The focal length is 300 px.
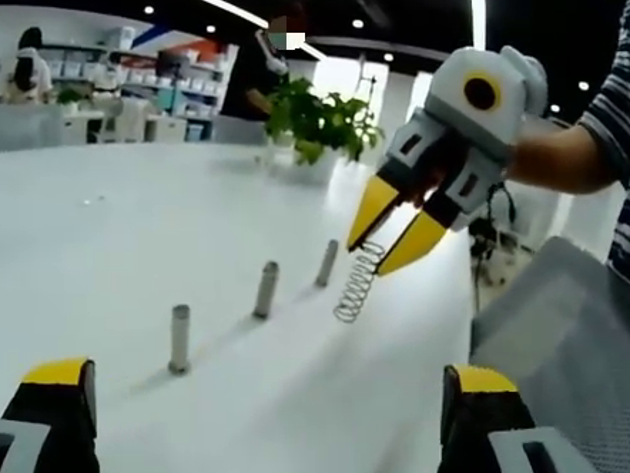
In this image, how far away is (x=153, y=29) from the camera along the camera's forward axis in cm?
359.1

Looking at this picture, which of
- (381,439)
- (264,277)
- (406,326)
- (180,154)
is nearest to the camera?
(381,439)

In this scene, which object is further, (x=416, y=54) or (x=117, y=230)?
(x=416, y=54)

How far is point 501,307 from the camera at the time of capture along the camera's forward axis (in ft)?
1.154

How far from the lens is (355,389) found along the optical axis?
0.220 meters

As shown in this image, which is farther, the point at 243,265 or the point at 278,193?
the point at 278,193

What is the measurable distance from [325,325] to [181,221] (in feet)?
0.936

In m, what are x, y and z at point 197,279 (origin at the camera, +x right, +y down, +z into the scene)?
(-0.126, 0.048, 0.306)

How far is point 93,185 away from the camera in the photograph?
48.3 centimetres

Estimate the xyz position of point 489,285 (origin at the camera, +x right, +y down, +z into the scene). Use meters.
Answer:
(1.844, 0.515, 2.756)

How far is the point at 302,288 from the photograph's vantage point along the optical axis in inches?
13.78

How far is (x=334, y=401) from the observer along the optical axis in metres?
0.204

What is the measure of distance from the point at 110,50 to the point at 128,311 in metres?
5.174

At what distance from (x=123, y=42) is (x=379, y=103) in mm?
4279

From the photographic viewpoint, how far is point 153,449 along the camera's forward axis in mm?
123

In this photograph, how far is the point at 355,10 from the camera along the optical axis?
3.431 metres

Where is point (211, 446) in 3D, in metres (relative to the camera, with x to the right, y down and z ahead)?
(-0.057, 0.128, 0.141)

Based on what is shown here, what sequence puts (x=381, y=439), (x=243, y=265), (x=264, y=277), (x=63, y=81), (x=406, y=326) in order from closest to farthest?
(x=381, y=439), (x=264, y=277), (x=406, y=326), (x=243, y=265), (x=63, y=81)

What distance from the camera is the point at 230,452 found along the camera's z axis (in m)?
0.142

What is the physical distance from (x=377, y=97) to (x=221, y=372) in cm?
480.5

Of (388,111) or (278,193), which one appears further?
(388,111)

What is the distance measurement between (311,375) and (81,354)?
18.1 centimetres

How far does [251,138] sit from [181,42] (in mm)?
4248
